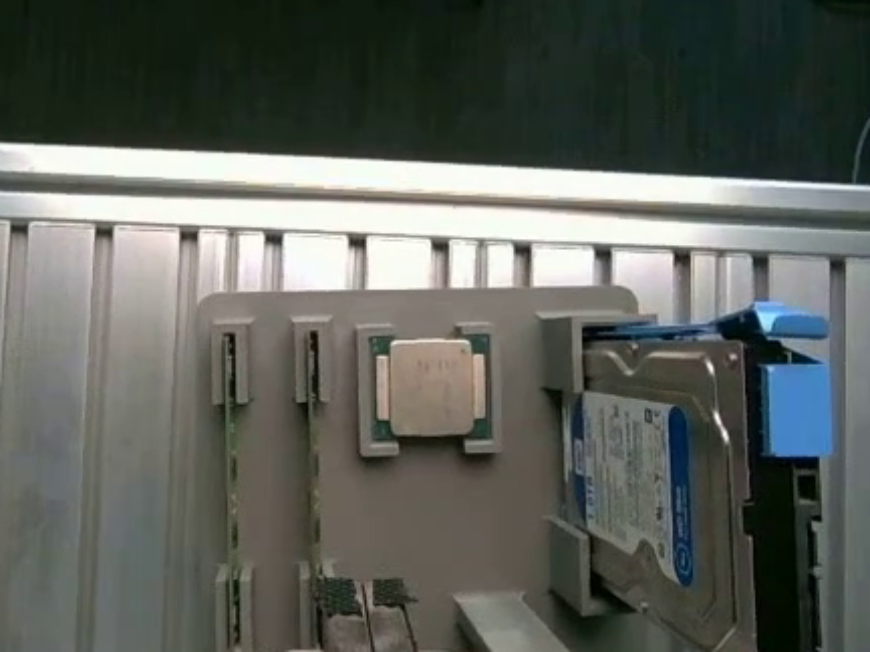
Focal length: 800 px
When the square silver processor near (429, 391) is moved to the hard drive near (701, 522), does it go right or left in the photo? Right.
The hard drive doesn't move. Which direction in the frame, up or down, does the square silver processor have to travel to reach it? Down.
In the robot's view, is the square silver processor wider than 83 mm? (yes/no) No.
